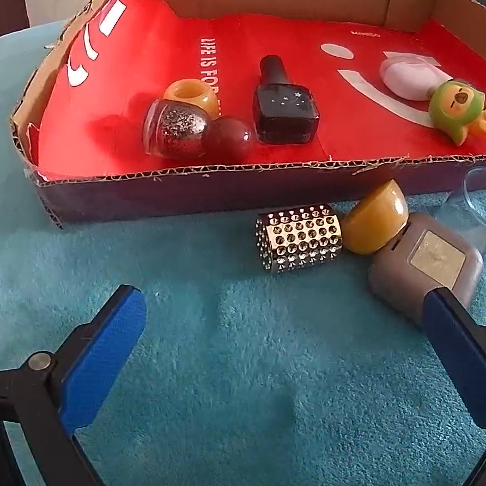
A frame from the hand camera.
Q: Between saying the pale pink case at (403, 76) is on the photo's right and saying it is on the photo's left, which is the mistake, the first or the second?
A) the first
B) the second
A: B) the second
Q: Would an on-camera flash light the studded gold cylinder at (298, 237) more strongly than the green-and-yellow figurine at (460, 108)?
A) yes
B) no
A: A) yes
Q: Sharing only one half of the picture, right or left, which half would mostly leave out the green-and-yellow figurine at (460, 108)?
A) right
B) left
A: B) left
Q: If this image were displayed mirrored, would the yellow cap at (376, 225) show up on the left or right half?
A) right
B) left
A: B) left
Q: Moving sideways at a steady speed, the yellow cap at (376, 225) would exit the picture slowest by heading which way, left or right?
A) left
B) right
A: A) left
